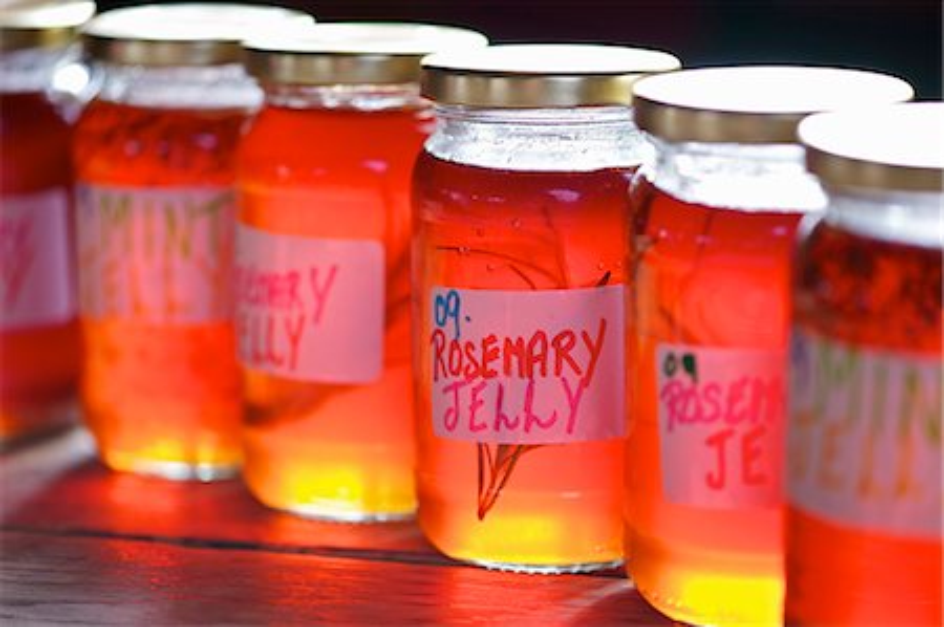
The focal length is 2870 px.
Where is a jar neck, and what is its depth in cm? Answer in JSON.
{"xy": [538, 139], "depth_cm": 73.6}
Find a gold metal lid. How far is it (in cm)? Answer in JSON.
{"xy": [754, 101], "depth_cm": 68.9}
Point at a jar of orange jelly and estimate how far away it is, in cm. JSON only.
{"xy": [523, 305], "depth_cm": 73.2}
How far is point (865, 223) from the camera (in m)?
0.650
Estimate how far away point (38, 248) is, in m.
0.864
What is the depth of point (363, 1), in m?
0.959
